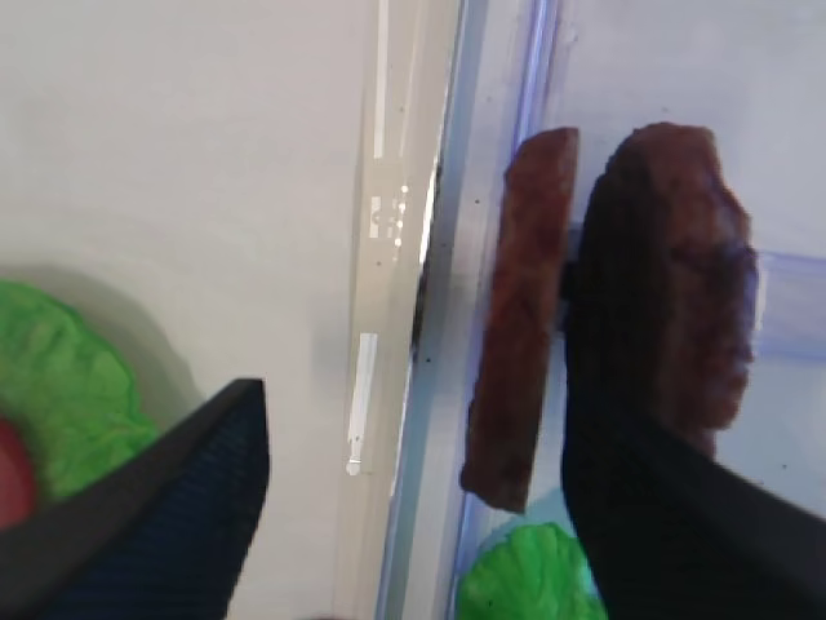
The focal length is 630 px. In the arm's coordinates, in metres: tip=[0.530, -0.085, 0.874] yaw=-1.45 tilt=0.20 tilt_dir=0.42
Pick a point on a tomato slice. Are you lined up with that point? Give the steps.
Tomato slice: pixel (18, 491)
Spot straight below the gripper: (428, 316)
Offset right in the picture ≈ -0.121 m
Offset up in the picture ≈ -0.047 m
Picture right, in the arm's axes = (cos(yaw), sin(yaw)) = (cos(-1.45), sin(-1.45)) = (0.121, -0.993)
Picture up, in the arm's axes = (-sin(yaw), cos(yaw)) = (0.993, 0.121)
Move = offset right × picture right + offset up × picture up = -0.121 × (0.121, -0.993) + (-0.047) × (0.993, 0.121) = (-0.061, 0.114) m
Target = tip + move = (0.530, -0.085) + (-0.061, 0.114) = (0.469, 0.029) m
Length of the move = √((-0.061)² + 0.114²) = 0.129 m
Lined up (within 0.02 m)? 0.129 ≥ 0.02, so no
